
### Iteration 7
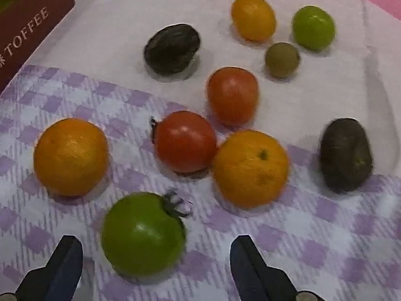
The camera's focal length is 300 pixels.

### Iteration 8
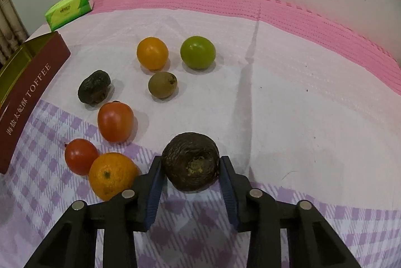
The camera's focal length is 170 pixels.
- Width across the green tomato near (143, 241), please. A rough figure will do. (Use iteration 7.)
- 36 mm
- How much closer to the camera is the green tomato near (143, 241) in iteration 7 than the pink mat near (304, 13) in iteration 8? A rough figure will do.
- 157 mm
